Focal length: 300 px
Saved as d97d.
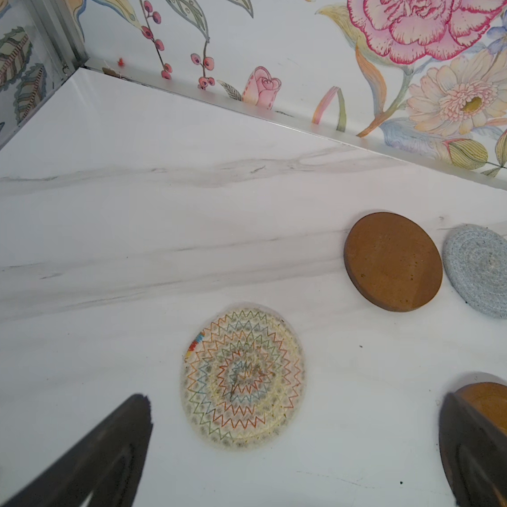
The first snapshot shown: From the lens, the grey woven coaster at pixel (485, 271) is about 13.3 in away.
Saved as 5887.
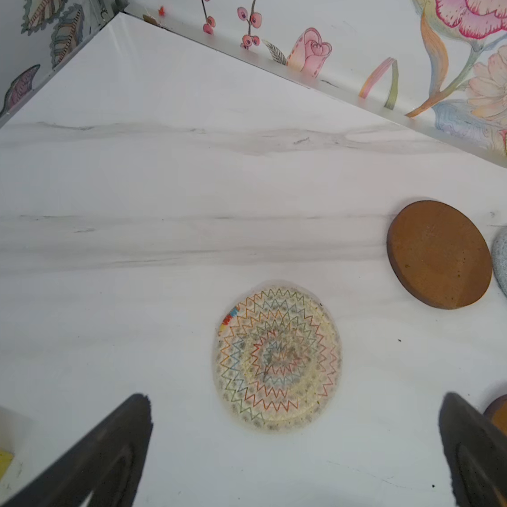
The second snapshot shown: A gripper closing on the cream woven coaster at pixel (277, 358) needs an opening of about 4.1 in.
